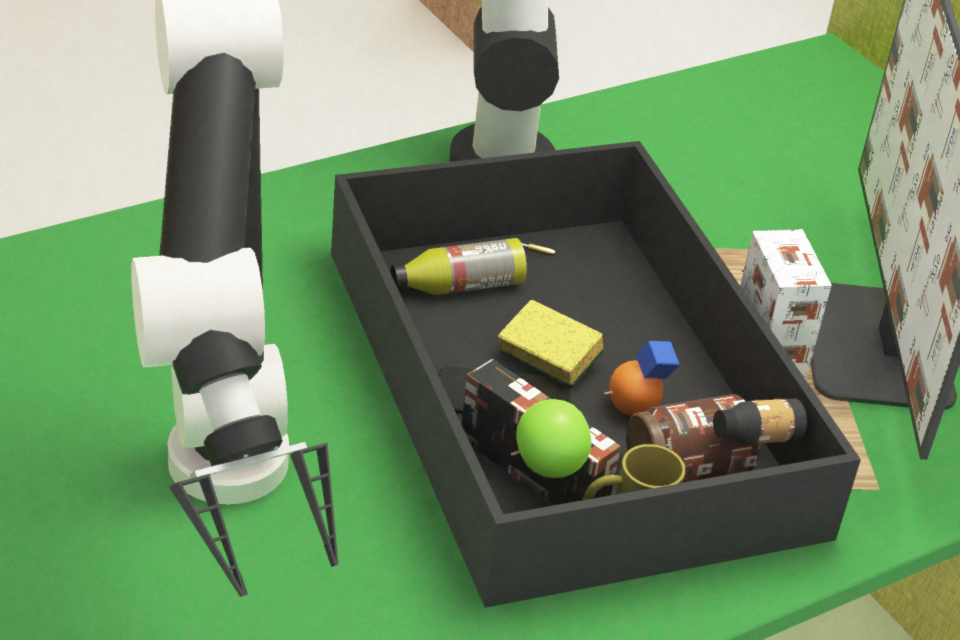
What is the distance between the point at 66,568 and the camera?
180.8cm

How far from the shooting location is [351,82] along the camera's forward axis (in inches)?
166.63

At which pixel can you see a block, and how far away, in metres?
(657, 360), 1.999 metres

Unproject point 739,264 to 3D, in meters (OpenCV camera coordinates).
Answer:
(0.332, -0.071, 2.312)

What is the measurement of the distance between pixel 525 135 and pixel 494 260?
0.801 ft

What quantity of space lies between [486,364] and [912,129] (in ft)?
1.926

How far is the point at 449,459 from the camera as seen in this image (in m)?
1.868

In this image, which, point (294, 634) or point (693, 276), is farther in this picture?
point (693, 276)

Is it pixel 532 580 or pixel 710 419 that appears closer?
pixel 532 580

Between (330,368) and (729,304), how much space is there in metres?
0.466

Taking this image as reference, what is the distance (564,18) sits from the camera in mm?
4561

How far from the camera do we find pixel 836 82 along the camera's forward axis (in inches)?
105.93

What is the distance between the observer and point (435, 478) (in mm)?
1929

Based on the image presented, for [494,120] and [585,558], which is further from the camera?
[494,120]

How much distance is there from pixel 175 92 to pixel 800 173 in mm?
1099

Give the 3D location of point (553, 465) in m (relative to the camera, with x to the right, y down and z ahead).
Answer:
(0.074, 0.146, 1.810)

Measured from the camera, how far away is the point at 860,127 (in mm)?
2598

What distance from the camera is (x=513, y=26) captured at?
2245 mm
